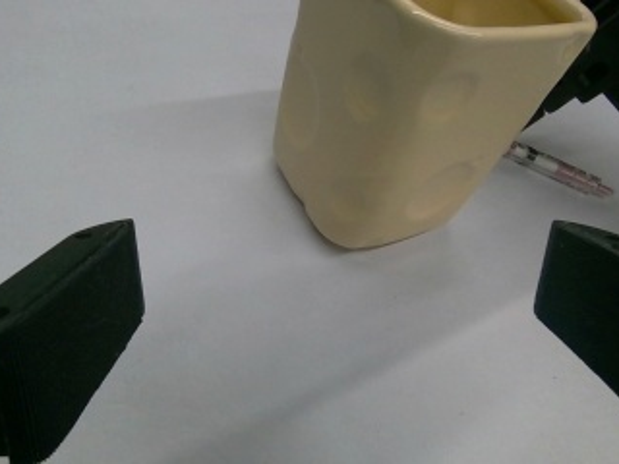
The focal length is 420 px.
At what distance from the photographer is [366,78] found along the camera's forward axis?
0.447 ft

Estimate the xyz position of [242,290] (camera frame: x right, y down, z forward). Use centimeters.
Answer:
(-2.8, 2.5, 17.5)

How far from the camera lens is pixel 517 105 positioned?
15.1cm

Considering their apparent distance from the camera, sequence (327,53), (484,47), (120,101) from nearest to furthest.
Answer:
(484,47) < (327,53) < (120,101)

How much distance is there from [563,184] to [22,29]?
347 millimetres

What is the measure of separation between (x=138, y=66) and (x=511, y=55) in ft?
0.683

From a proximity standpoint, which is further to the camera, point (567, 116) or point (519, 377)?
point (567, 116)

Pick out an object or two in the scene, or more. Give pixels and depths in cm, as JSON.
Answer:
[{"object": "cup", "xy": [414, 116], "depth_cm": 13.4}, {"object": "pen", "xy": [560, 173], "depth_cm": 26.5}]

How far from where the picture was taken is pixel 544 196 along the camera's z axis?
0.258m

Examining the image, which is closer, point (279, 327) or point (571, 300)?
point (571, 300)

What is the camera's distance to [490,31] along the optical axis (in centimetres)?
11.8

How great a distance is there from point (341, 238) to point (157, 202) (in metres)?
0.086

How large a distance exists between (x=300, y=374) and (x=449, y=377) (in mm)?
62

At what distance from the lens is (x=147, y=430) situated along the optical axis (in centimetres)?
13.7

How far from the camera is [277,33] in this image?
0.997ft

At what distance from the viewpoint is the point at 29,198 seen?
179 millimetres

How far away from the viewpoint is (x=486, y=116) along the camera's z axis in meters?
0.148

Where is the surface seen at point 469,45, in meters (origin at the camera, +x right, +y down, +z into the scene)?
(0.045, -0.052, 0.116)
